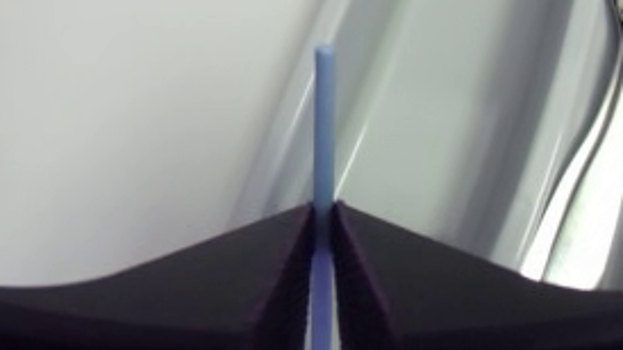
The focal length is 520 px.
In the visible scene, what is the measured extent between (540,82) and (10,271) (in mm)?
271

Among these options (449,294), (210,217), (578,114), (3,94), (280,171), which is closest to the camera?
(449,294)

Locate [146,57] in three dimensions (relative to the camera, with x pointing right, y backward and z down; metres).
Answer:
(-0.084, -0.247, -0.057)

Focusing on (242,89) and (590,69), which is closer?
(590,69)

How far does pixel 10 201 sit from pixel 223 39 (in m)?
0.151

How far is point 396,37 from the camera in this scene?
217 mm

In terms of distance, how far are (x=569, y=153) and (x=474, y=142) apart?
0.041 metres

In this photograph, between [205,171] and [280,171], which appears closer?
[280,171]

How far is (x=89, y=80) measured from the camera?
9.98 inches

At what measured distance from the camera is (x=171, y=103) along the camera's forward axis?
240 mm

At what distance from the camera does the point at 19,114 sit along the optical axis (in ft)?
0.858

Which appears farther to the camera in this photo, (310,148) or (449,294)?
(310,148)

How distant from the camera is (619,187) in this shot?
0.184m

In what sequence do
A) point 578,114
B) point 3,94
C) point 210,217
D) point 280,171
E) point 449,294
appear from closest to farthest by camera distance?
1. point 449,294
2. point 280,171
3. point 578,114
4. point 210,217
5. point 3,94

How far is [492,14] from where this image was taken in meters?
0.211

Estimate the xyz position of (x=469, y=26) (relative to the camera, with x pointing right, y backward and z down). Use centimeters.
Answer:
(7.0, -21.3, -6.4)

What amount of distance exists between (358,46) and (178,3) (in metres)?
0.110

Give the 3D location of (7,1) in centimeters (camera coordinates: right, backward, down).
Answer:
(-20.0, -28.1, -10.4)

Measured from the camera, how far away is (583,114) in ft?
0.635

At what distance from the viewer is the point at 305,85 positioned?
17.1 cm

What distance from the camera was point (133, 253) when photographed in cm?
23.2

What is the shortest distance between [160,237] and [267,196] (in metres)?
0.083

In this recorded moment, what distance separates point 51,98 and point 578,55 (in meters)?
0.255
